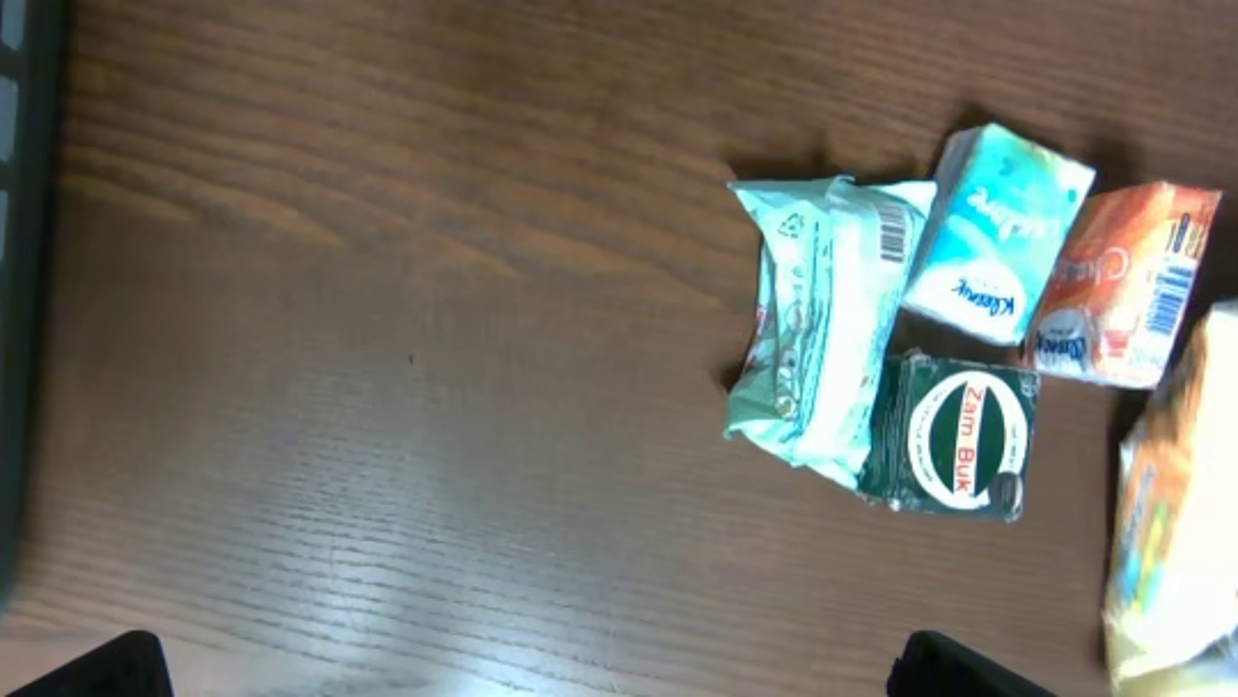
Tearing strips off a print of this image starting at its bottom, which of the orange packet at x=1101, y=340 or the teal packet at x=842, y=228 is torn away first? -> the orange packet
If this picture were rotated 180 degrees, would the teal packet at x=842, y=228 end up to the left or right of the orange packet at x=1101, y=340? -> right
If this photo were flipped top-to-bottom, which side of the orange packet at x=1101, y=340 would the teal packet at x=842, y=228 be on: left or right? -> left
